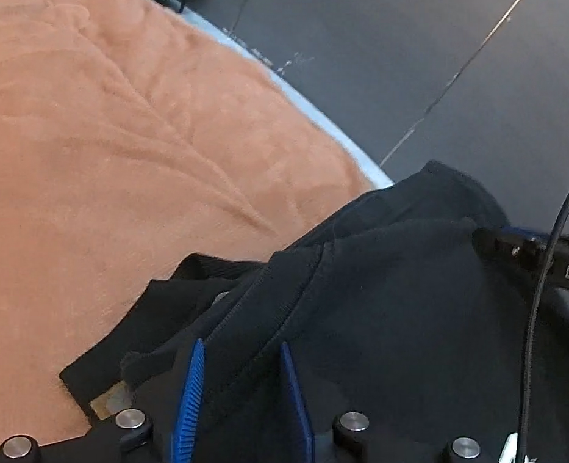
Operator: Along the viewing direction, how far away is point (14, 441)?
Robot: Approximately 5.5 cm.
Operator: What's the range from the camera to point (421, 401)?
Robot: Approximately 14.7 cm.
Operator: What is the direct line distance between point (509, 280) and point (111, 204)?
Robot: Approximately 23.4 cm.
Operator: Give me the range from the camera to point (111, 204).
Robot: Approximately 17.0 cm.
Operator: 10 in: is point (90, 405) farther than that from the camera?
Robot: No.
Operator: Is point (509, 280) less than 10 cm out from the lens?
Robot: No.
